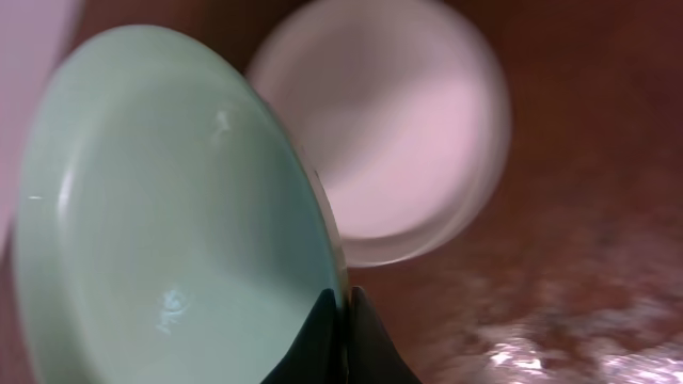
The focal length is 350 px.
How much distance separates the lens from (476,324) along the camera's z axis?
9.19 inches

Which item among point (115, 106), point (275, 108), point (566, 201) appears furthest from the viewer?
point (275, 108)

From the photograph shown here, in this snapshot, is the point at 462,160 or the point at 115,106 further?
the point at 462,160

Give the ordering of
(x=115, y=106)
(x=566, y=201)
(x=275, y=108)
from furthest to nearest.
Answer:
(x=275, y=108) > (x=566, y=201) > (x=115, y=106)

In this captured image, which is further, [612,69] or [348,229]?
[348,229]

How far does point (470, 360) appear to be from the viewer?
0.24m

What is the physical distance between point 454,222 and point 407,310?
0.07 meters

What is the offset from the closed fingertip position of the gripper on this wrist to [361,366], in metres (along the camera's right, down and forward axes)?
(0.004, -0.005, -0.036)

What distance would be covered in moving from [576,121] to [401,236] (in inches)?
5.04

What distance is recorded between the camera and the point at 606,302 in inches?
7.89

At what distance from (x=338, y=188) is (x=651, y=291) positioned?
7.76 inches

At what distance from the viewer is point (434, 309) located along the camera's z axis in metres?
0.24

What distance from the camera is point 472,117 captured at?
8.71 inches

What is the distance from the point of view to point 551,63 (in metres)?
0.20

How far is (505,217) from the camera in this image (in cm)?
21.9

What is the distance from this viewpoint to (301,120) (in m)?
0.27

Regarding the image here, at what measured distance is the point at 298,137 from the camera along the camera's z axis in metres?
0.28

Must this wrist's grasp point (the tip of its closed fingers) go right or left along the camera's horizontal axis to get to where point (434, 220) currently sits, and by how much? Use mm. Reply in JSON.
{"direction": "right", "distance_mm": 66}

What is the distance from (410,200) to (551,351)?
0.13 metres

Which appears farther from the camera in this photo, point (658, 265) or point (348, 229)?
point (348, 229)

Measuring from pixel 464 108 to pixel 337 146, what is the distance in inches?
3.62

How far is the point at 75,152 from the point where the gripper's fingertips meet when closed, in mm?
144

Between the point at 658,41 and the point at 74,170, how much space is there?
0.980ft

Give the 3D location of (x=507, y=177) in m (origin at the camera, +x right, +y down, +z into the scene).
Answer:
(0.106, -0.008, 0.217)

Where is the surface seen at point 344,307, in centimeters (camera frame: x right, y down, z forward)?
(0.1, 3.0, 8.7)

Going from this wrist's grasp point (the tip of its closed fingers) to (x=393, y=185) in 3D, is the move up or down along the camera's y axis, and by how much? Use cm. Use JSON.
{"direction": "up", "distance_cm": 3.9}

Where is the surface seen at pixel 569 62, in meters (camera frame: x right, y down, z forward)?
(0.132, -0.074, 0.197)
